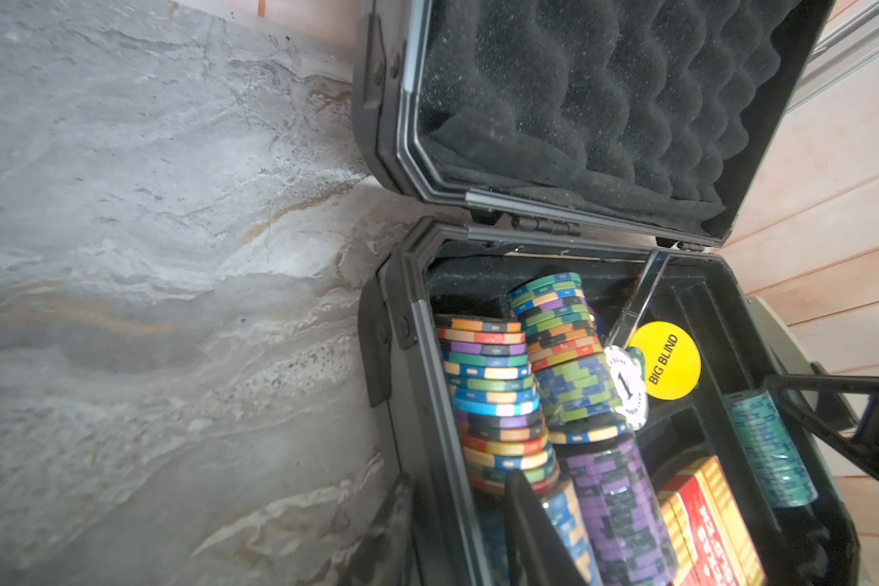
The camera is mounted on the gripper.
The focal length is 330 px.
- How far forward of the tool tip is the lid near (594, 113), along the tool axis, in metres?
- ~0.106 metres
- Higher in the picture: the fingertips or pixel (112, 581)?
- the fingertips
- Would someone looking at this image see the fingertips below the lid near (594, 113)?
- yes
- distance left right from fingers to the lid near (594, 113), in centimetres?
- right: 6.0 centimetres
